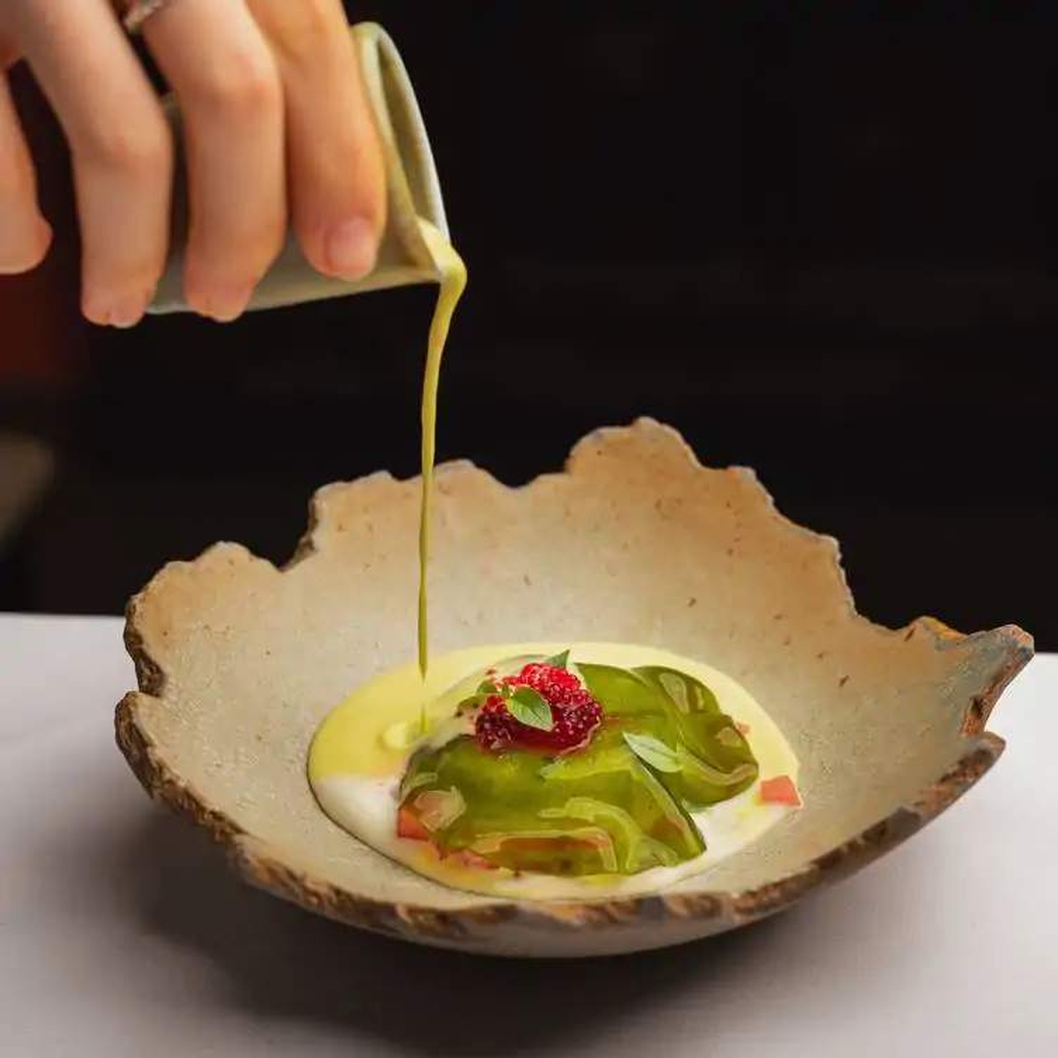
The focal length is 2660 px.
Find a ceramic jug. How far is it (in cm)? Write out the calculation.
Position in the image: (401, 197)
Opposite edges: (154, 313), (424, 130)
Size in the image = √((424 − 154)² + (313 − 130)²) = 326 px
Real size ≈ 6.7 cm
Depth = focal length × real size ÷ size in the image = 2660 × 6.7 ÷ 326 = 54.7 cm
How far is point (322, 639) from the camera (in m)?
0.696
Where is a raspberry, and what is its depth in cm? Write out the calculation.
Position in the image: (563, 714)
Opposite edges: (474, 726), (598, 704)
Size in the image = √((598 − 474)² + (726 − 704)²) = 126 px
Real size ≈ 2.9 cm
Depth = focal length × real size ÷ size in the image = 2660 × 2.9 ÷ 126 = 61.2 cm
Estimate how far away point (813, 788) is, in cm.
63.4
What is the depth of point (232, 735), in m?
0.639
